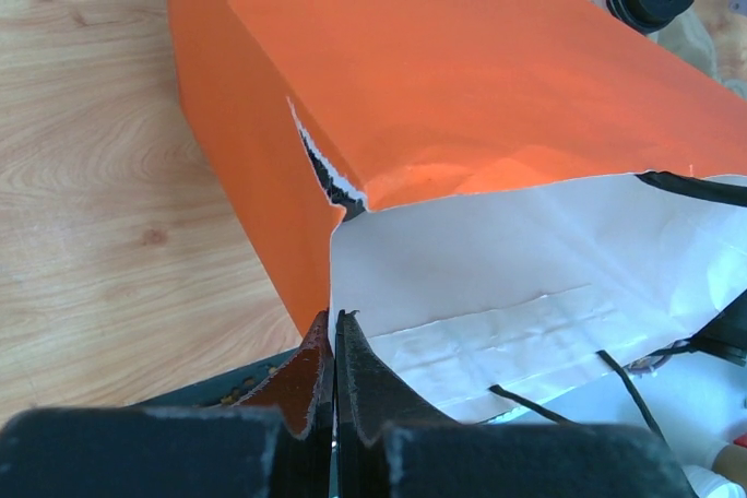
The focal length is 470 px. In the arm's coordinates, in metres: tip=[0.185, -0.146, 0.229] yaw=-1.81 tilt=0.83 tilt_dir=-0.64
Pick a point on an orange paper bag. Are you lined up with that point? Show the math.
Orange paper bag: pixel (472, 119)
Spot straight below the gripper: (217, 250)
Gap right in the image ≈ 0.021 m
Gap up in the image ≈ 0.059 m
Image right, in the arm's axes = (cos(yaw), sin(yaw)) = (cos(-1.81), sin(-1.81)) = (-0.237, -0.972)
Image up, in the arm's axes = (-sin(yaw), cos(yaw)) = (0.972, -0.237)
Move = gap right × image right + gap up × image up = 0.021 × (-0.237, -0.972) + 0.059 × (0.972, -0.237) = (0.052, -0.034) m
Goal = tip + move = (0.185, -0.146) + (0.052, -0.034) = (0.237, -0.180) m
Length of the move = √(0.052² + (-0.034)²) = 0.062 m
Lined up (within 0.02 m)? 0.062 ≥ 0.02, so no
